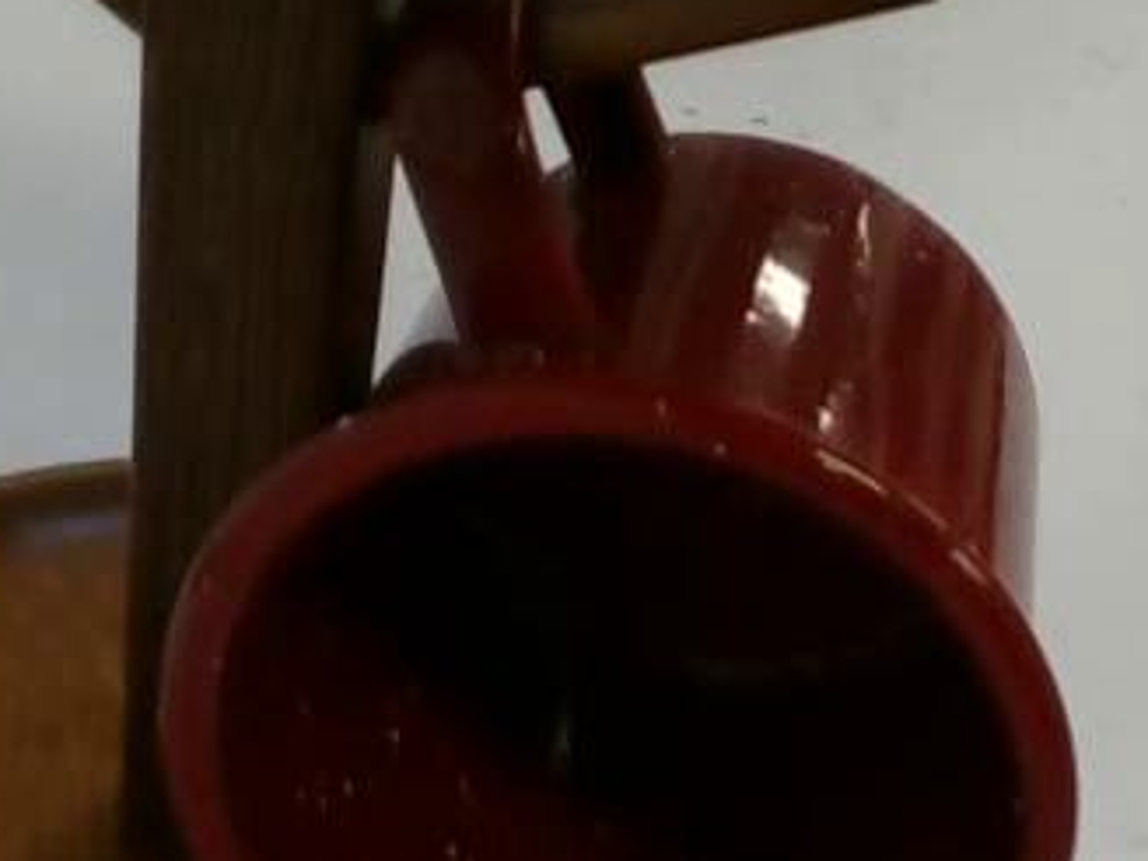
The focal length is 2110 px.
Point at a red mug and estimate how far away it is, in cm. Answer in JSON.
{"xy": [624, 635], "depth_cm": 31.0}
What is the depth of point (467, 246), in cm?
21.8
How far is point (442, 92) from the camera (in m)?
0.22
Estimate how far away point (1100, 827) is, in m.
0.37
